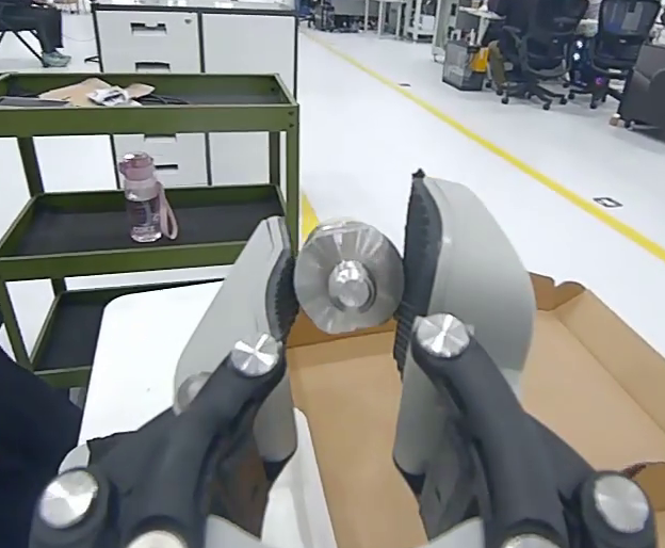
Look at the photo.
Q1. Is the spot at pixel (407, 6) less than 3 meters out from the lens?
A1. nope

Q2. I'd like the distance from the camera to the spot at pixel (496, 180). (Unit: meters) No need to be exact.
A2. about 2.7 meters

Q3. Using depth, how far is the spot at pixel (249, 398) from the spot at pixel (618, 33)? (Unit: meters) No need to be exact.
A3. about 5.1 meters

Q4. Of the spot at pixel (618, 33) and the spot at pixel (249, 398), which sits deeper in the scene?
A4. the spot at pixel (618, 33)

Q5. which is nearer, the spot at pixel (599, 165) or the spot at pixel (399, 525)
A5. the spot at pixel (399, 525)

Q6. Quick one: depth of the spot at pixel (107, 61)? (Unit: meters) No need to be exact.
A6. about 1.7 meters

